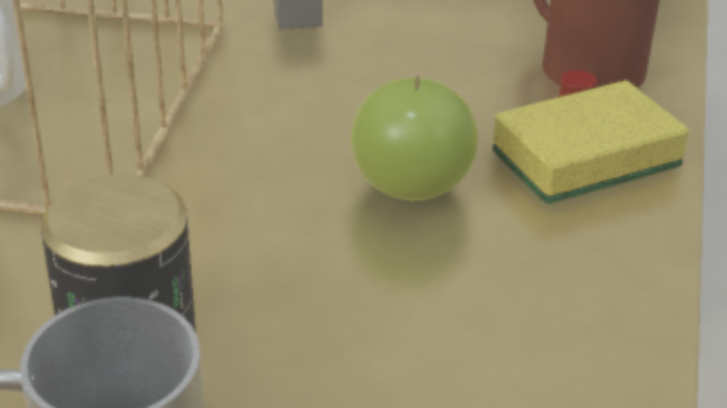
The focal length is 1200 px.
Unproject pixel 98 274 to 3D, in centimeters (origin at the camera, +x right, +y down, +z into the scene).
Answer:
(-12.9, 3.4, 57.7)

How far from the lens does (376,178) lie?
77.0 cm

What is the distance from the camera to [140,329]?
0.59m

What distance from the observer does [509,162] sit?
828 millimetres

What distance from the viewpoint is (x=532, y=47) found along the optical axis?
3.176 ft

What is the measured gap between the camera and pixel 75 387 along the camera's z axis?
1.966ft

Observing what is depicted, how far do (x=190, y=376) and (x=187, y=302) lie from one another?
88mm

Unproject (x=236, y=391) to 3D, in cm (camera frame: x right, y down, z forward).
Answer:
(-6.9, 10.2, 65.6)

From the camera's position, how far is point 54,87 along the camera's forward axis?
903 millimetres

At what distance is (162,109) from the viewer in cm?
84.0

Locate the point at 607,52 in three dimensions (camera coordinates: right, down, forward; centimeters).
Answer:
(17.8, -11.1, 88.7)

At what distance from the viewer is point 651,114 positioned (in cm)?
83.3

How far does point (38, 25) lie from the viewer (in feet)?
3.22

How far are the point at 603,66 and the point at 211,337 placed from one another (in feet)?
1.25
